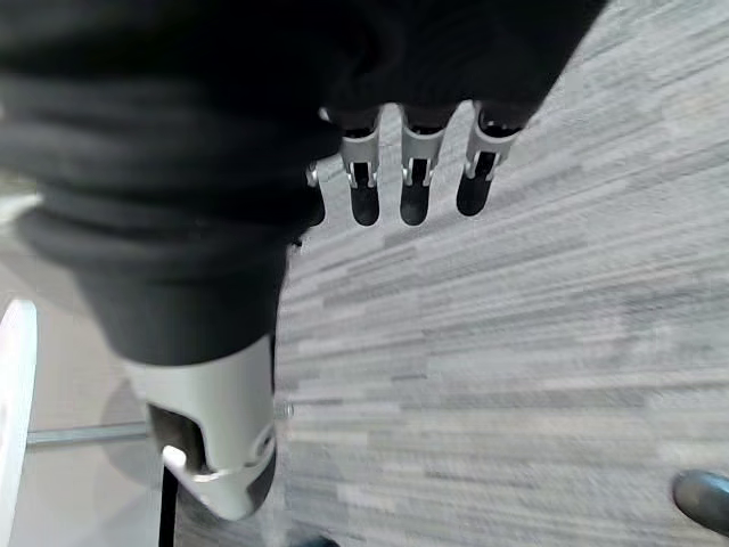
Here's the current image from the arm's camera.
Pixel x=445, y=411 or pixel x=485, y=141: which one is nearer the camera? pixel x=485, y=141
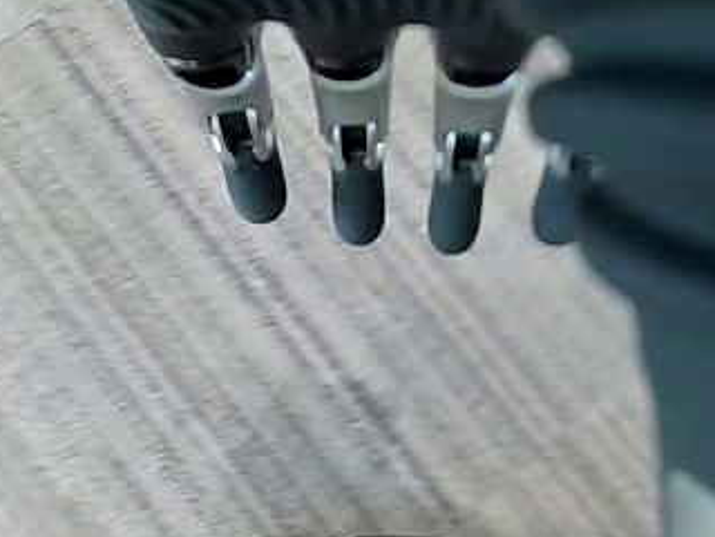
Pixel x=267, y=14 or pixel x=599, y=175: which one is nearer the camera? pixel x=599, y=175
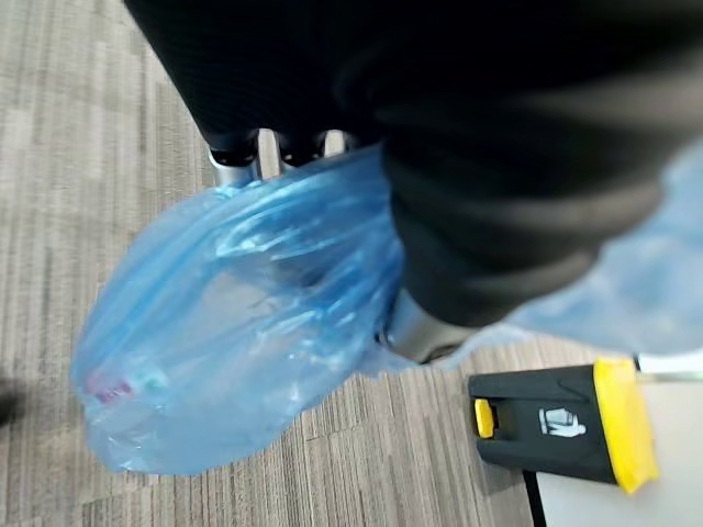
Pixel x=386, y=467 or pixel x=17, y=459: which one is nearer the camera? pixel x=17, y=459
